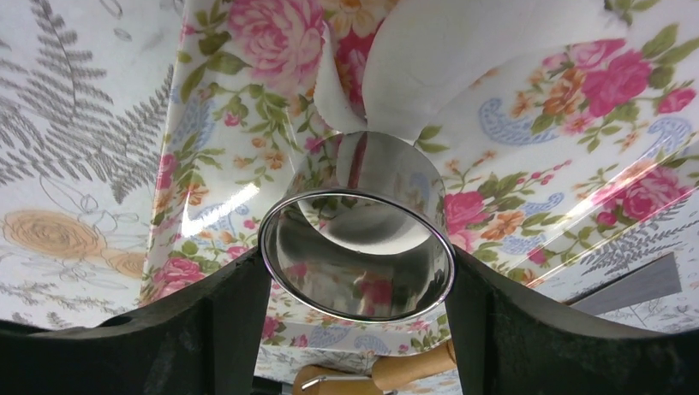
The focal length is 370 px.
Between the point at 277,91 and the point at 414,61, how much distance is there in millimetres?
46

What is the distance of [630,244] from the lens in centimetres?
22.8

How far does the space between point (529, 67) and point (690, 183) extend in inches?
4.14

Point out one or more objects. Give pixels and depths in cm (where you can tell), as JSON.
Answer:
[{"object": "roller", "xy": [360, 386], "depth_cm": 36.2}, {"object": "dough", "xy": [455, 54], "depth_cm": 11.4}, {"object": "metal ring", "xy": [360, 242]}]

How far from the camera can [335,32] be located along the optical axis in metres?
0.111

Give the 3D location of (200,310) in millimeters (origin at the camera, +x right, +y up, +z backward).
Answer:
(-33, -25, -83)

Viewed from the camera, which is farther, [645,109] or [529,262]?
[529,262]

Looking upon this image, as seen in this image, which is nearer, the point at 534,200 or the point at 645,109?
the point at 645,109

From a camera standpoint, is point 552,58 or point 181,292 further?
point 552,58

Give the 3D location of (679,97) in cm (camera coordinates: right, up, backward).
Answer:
(13.0, 3.9, -14.1)

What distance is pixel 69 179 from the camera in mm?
152

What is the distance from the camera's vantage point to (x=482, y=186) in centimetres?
16.9

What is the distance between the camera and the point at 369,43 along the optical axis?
11.5 cm

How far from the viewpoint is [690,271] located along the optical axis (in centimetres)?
26.6

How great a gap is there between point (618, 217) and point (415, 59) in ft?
0.477

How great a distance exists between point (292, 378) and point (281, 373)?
22mm

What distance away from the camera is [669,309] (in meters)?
0.323

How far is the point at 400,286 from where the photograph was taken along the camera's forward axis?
152mm
